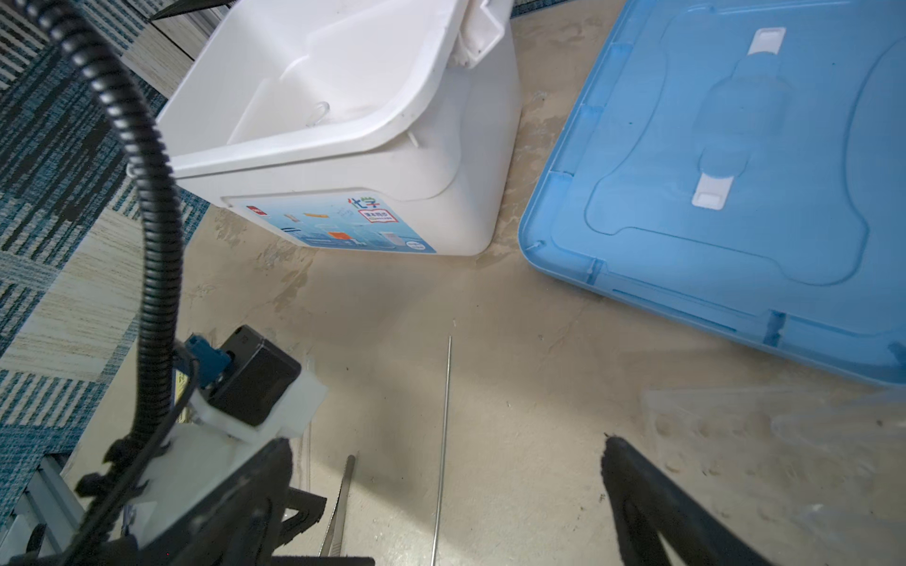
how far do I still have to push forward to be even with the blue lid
0.163 m
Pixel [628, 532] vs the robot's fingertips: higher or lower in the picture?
Lower
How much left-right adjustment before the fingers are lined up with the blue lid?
Right 0.196 m
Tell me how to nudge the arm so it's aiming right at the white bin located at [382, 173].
Left 0.038 m / up 0.054 m
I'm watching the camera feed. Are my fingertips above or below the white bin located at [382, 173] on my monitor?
Below
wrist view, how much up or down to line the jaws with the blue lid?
Up 0.031 m
